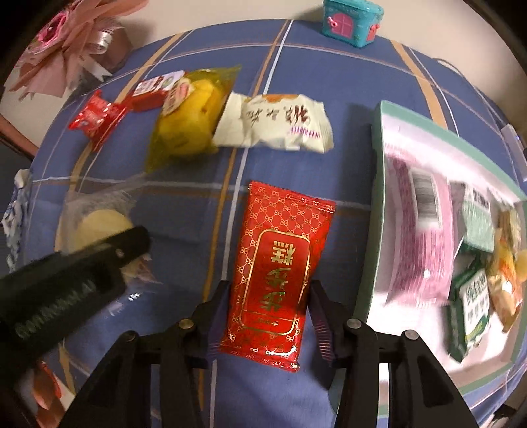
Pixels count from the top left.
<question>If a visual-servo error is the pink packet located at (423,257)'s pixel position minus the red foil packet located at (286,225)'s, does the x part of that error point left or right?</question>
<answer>right</answer>
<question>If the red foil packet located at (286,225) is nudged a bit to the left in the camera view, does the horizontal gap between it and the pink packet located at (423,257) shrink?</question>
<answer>no</answer>
